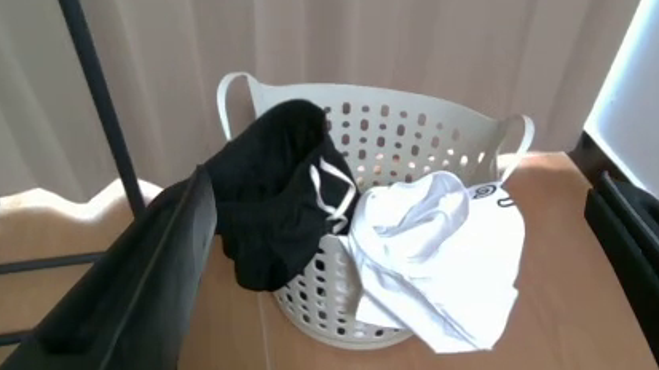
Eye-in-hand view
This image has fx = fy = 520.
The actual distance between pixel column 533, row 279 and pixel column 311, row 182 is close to 23.9 in.
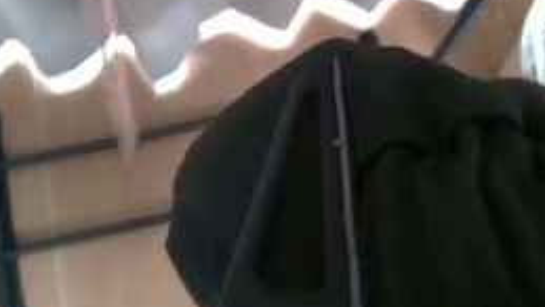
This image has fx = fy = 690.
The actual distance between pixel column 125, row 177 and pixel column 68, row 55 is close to 9.9 in.
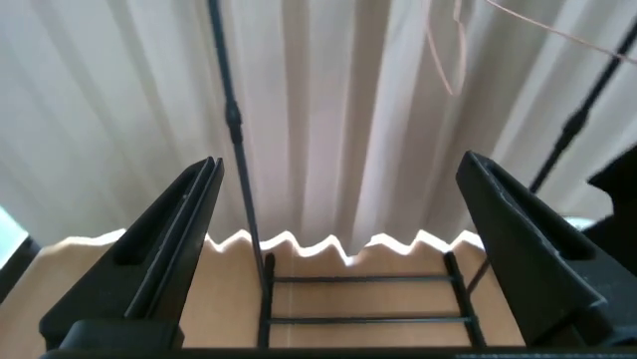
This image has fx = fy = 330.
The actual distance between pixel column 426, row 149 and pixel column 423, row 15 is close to 16.0 in.
